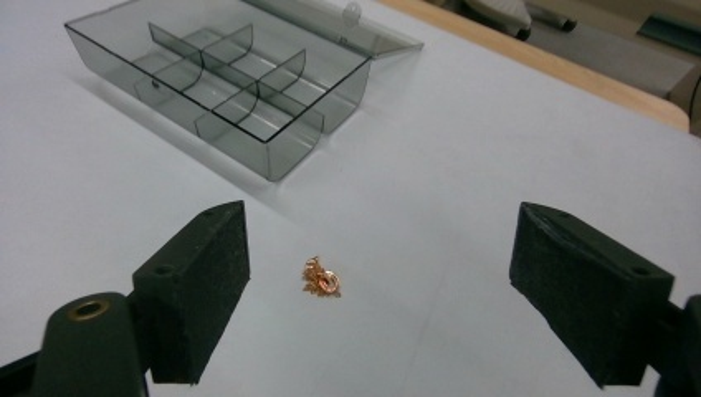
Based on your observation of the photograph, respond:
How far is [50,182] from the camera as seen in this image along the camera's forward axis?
8.62 inches

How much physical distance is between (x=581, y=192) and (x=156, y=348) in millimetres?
300

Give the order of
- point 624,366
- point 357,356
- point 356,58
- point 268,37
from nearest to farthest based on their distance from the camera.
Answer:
point 624,366 < point 357,356 < point 356,58 < point 268,37

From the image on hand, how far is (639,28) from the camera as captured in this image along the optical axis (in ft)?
3.453

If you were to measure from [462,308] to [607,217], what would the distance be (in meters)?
0.146

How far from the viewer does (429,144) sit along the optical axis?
0.934 feet

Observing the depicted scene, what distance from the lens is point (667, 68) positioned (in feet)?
5.705

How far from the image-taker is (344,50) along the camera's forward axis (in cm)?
28.2

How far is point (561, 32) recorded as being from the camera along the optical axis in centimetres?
185.1

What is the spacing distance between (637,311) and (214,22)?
375 millimetres

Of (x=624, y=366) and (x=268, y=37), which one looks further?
(x=268, y=37)

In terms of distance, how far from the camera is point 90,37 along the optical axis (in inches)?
10.16

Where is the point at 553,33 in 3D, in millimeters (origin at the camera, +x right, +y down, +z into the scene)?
(1043, -843, 1830)

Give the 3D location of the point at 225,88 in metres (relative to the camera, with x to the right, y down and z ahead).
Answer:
(-0.100, -0.088, 0.288)

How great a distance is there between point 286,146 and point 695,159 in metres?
0.359

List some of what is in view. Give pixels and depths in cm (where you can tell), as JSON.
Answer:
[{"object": "white table", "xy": [101, 205], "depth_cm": 21.4}, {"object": "clear divided box", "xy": [224, 91]}]

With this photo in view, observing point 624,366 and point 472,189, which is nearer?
point 624,366

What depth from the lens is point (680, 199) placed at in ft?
0.934
